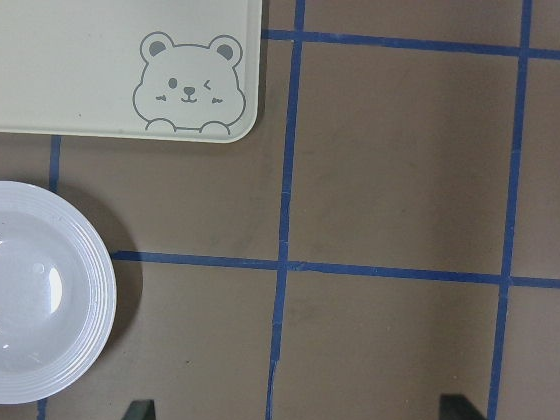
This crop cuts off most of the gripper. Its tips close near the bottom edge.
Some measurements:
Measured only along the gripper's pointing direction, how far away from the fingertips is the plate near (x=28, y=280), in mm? 326 millimeters
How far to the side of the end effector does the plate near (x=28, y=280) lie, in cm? left: 25.5 centimeters
